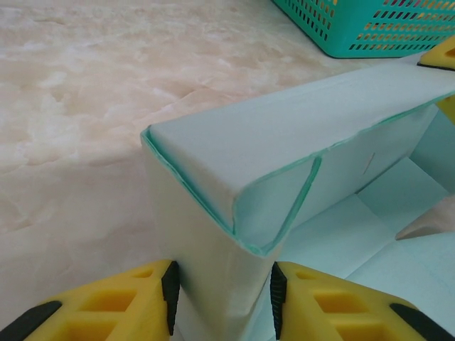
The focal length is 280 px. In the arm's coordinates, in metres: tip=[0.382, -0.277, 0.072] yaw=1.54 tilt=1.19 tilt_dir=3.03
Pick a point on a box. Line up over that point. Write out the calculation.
Box: pixel (284, 142)
Where the gripper would land: (225, 274)
Error right in the picture ~ 0.004 m
Error up in the picture ~ 0.012 m
Picture right, in the arm's axes = (cos(yaw), sin(yaw)) = (cos(1.54), sin(1.54)) = (0.031, 1.000)
Picture up, in the arm's axes = (-sin(yaw), cos(yaw)) = (-1.000, 0.031)
Move = error right * picture right + error up * picture up = 0.004 * (0.031, 1.000) + 0.012 * (-1.000, 0.031) = (-0.012, 0.004) m
Goal = tip + move = (0.382, -0.277) + (-0.012, 0.004) = (0.370, -0.273) m
Length of the move = sqrt((-0.012)**2 + 0.004**2) = 0.013 m
Lined up already (within 0.02 m)? 0.013 < 0.02, so yes
